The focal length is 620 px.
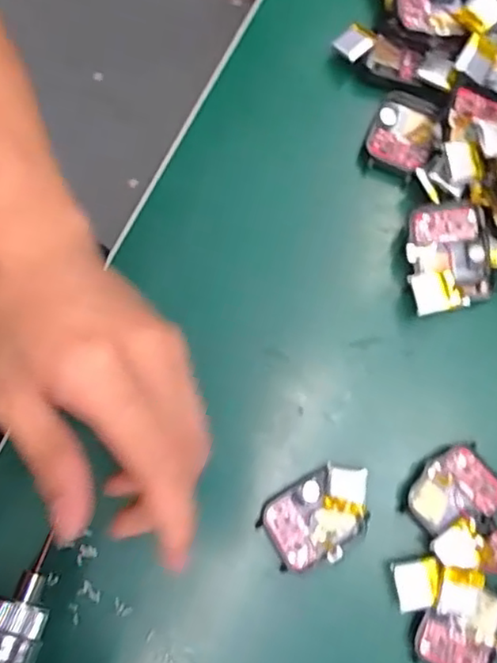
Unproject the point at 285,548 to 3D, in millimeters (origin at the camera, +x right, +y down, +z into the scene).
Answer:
(17, 101, 296)

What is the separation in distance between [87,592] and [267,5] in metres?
0.334

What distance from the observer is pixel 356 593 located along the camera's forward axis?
305 millimetres

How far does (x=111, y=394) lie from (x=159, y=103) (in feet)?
3.445

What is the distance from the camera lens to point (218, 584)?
0.996ft

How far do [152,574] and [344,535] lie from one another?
94 mm

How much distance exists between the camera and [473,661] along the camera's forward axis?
0.285 metres

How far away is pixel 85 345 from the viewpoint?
0.708ft

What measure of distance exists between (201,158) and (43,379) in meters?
0.173

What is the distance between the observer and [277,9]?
361 millimetres

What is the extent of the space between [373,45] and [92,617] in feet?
1.084

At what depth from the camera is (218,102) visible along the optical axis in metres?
0.351

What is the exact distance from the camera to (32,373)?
0.736ft

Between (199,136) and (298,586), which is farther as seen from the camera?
(199,136)

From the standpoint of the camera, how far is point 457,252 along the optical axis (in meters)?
0.314

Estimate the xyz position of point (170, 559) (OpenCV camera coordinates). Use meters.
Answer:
(-0.028, 0.081, 0.225)

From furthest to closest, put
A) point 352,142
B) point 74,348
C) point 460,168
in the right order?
1. point 352,142
2. point 460,168
3. point 74,348

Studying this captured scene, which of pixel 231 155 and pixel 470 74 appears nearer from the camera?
pixel 470 74

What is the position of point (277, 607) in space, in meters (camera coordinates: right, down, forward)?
(0.014, 0.132, 0.305)

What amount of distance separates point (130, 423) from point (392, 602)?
17.0 centimetres

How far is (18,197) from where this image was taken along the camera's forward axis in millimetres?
273

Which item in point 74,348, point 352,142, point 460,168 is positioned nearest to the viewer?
point 74,348

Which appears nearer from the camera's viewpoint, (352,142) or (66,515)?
(66,515)
